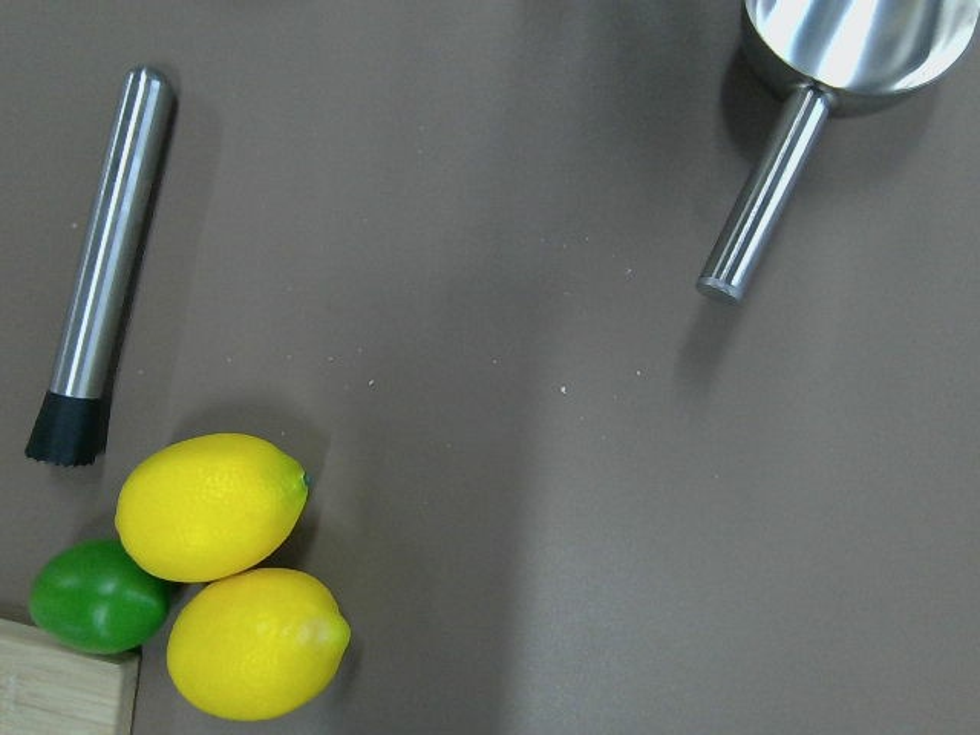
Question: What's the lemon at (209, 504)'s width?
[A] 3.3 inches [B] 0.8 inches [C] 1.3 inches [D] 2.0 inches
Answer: [A]

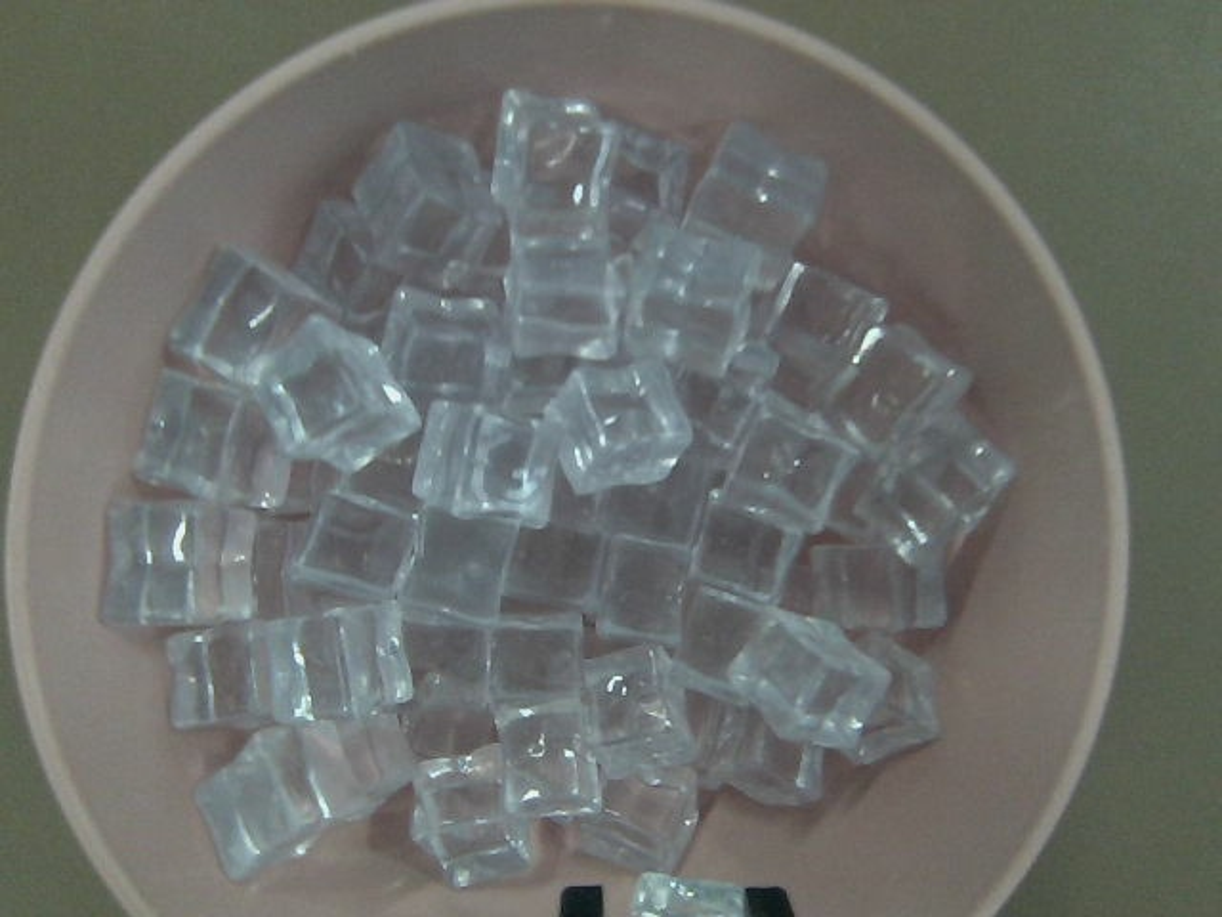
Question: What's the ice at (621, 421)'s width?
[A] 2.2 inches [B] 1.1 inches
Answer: [B]

